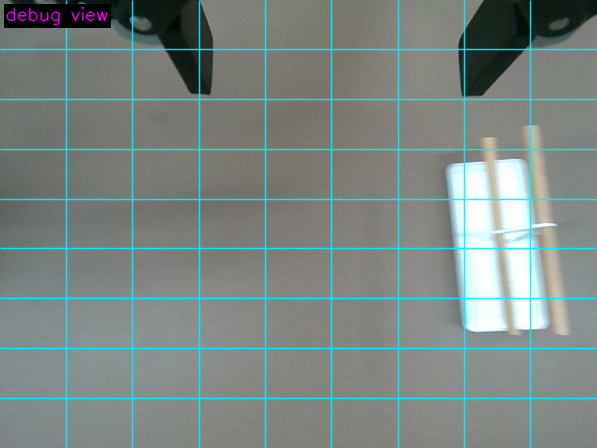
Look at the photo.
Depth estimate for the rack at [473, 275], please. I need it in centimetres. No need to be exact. 58cm.
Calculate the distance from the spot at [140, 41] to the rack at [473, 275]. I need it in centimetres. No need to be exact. 66cm.
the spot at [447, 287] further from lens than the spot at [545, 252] Yes.
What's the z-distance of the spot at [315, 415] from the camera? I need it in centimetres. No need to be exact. 59cm.
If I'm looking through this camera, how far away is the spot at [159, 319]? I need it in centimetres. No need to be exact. 65cm.
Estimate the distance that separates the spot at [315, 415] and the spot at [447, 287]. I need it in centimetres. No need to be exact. 26cm.
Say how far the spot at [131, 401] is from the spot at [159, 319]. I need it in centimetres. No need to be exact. 13cm.
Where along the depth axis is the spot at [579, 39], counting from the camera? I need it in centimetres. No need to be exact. 62cm.
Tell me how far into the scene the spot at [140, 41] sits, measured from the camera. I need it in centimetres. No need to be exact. 73cm.
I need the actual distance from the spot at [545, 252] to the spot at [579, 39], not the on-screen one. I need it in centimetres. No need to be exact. 38cm.
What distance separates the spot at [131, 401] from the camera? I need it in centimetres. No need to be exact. 64cm.
